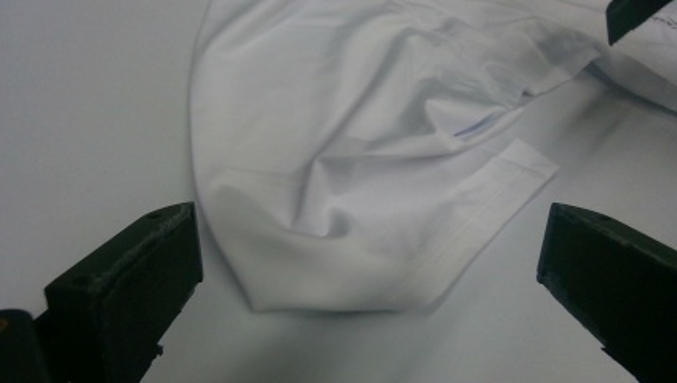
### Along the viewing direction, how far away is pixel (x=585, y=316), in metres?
About 0.077 m.

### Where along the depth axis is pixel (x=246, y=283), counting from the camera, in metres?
Approximately 0.142 m.

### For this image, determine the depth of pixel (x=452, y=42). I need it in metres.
I'd estimate 0.260 m.

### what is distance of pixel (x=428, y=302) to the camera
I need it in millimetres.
It's 155 mm away.

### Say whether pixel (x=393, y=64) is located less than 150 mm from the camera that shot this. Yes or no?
no

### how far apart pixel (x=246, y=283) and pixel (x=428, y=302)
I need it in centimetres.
Roughly 8.0 cm in a straight line.

